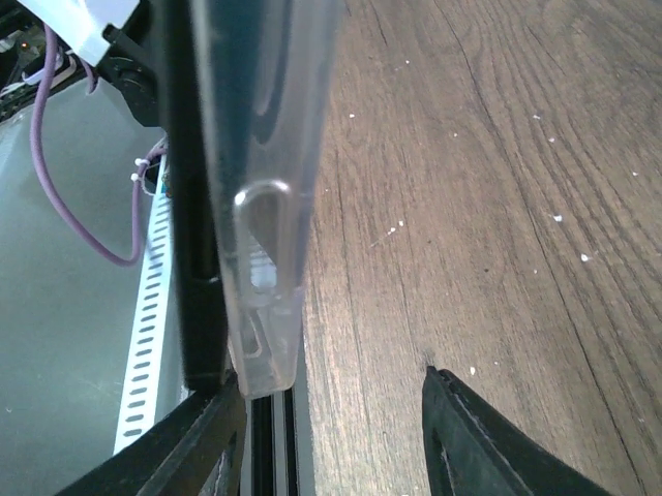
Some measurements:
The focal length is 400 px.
What is the distance between the camera and the spot at (447, 301) (centimetres)?
27.9
Which of these is closer to the viewer: the spot at (411, 32) or the spot at (626, 60)?
spot at (626, 60)
Estimate the distance from the camera to the spot at (535, 176). Answer in centimetres.
29.6
Quick one: depth of the spot at (433, 195) (centimetres)?
32.1
How much is the distance from the spot at (243, 478) to the spot at (433, 195) (centimetres)?
25.0
What depth does the camera see the spot at (243, 478) at (centimetres)?
27.5
What's the camera depth reading for the spot at (642, 251) (centimetres)?
24.6
Kindly provide the distance between the spot at (626, 60) and the spot at (535, 176). Answer in centimetres.
12.3
